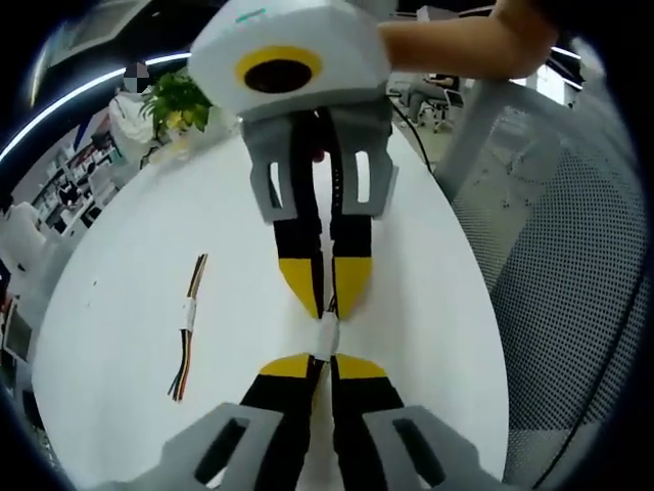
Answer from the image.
Checking: how far is the spot at pixel (390,285) from my camera right now (millimetres)? Roughly is fine. Digits only.
164
Tell which is farther away: the spot at pixel (195,149) or the green plant @ (179,100).
spot at pixel (195,149)
Compare the spot at pixel (475,233) with the spot at pixel (216,134): which one is closer to the camera?
spot at pixel (475,233)
I want to know how far the spot at pixel (314,87) is from the green plant @ (179,100). In millimetres, please. Roughly is fine. Digits only.
656
How far away does the spot at pixel (250,304) sit from the point where this was shot (millimetres)? Roughly is fine. Digits only.
172
Tell me the distance from the camera to the spot at pixel (216,384). In millimetres, please. Roughly is fine. Digits only.
128
How far back from the lens is the spot at pixel (314,87) (millimetres)? Roughly is fine. Digits only.
67
